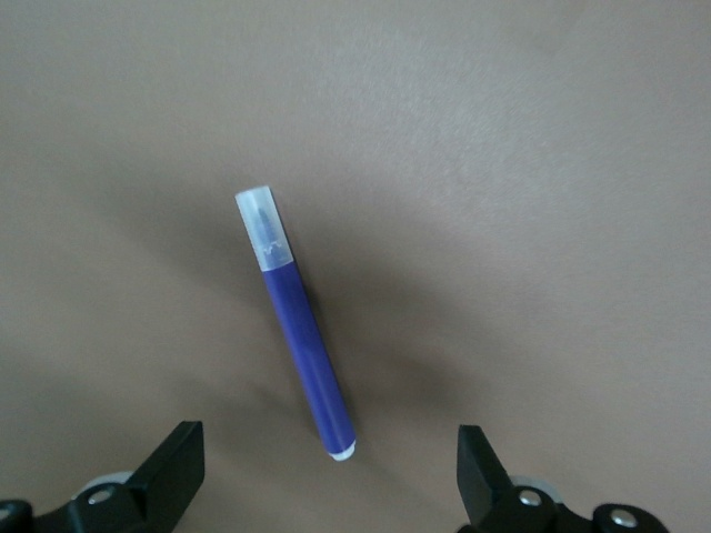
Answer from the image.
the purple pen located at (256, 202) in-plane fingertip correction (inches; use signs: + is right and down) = (-1.4, -3.5)
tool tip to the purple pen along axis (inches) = 1.3
